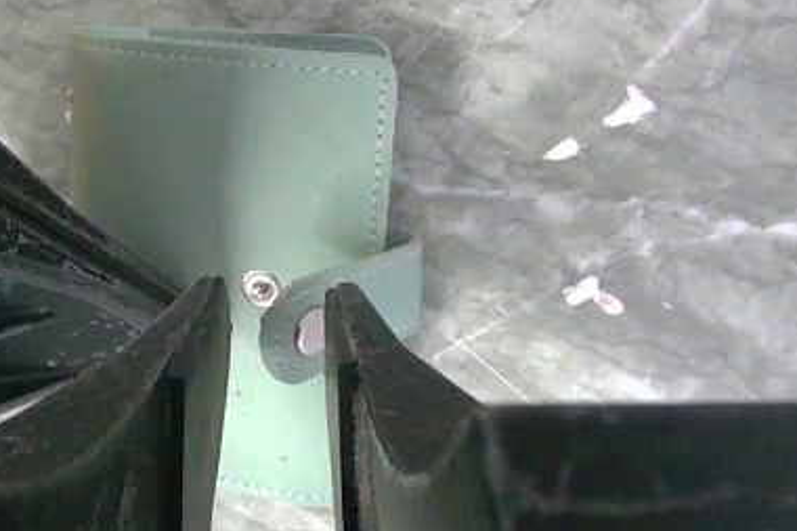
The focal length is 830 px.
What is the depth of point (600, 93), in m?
0.173
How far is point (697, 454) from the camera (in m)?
0.033
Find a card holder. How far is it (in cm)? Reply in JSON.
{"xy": [233, 154], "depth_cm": 17.4}
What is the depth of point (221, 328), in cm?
15.4
